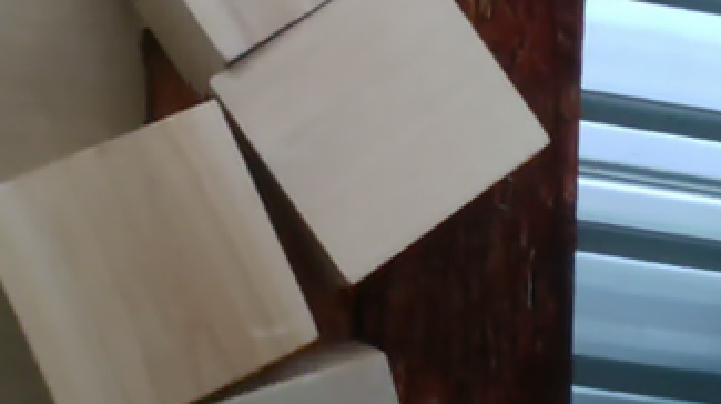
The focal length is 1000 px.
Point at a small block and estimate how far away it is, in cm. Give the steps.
Location: (125, 234)
Endpoints: (91, 150), (199, 398)
Apparent size = √((199 - 91)² + (398 - 150)²) = 270 px
Actual size ≈ 6.0 cm
Distance from the camera = focal length · actual size / apparent size = 1000 · 6.0 / 270 = 22.2 cm
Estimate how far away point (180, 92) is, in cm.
28.5
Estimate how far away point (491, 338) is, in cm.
29.5
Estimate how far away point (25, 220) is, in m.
0.218
